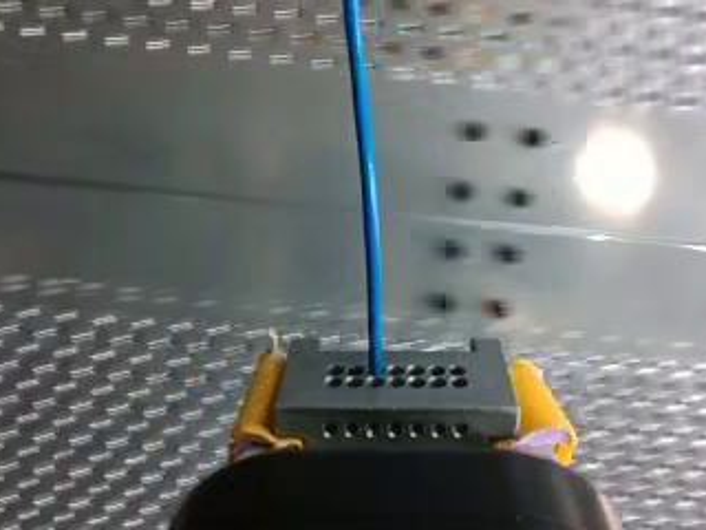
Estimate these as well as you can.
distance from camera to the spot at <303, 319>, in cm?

36.0

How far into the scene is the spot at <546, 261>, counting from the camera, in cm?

34.8

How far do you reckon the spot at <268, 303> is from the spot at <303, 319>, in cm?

2.1

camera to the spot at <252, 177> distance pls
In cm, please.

34.3

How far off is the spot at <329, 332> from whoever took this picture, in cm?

36.1

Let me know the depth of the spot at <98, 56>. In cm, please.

33.3

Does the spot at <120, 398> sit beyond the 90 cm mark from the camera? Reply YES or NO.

NO

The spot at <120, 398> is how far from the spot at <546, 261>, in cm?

24.4

